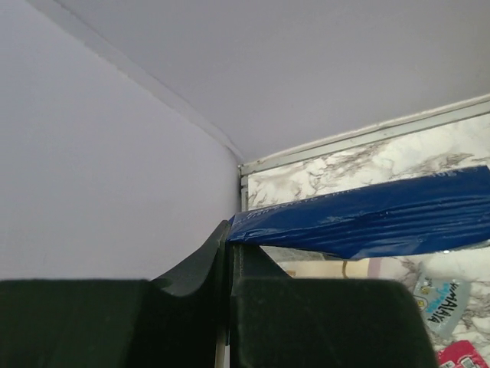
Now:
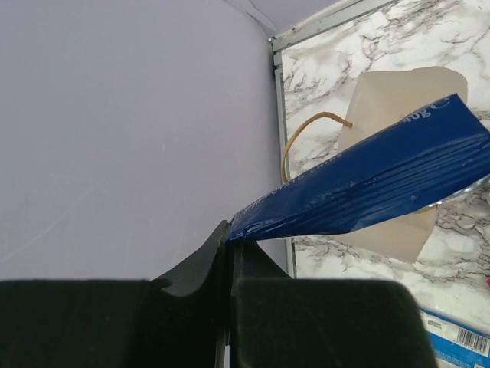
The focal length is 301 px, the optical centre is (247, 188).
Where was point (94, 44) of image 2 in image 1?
[119, 151]
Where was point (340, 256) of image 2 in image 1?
hidden
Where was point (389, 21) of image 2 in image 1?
[327, 165]
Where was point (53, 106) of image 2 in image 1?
[82, 189]
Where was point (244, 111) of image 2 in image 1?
[216, 217]
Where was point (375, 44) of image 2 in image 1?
[318, 179]
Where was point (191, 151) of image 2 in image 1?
[172, 242]
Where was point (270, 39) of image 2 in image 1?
[239, 166]
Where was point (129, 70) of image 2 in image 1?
[138, 172]
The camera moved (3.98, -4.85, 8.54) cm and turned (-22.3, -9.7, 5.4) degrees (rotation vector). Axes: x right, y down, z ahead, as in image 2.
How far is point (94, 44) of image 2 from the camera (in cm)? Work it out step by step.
In image 1: (119, 151)
Lens distortion: small
Corrected for the turn = (119, 151) rotated by (22.3, 9.7, -5.4) degrees = (156, 37)
Parallax in x = 156 - 94 = 62 px
Pixels from centre = 156 - 247 = -91 px
Depth = (focal length · move right - pixels from centre · move ahead) / parallax = (301 · 3.98 - (-91) · 8.54) / 62 = (1197.98 - (-777.14)) / 62 = 1975.12 / 62 = 31.9 cm
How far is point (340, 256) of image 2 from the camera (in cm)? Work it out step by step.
In image 1: hidden, so can't triangulate
Estimated depth ≈ 48.8 cm
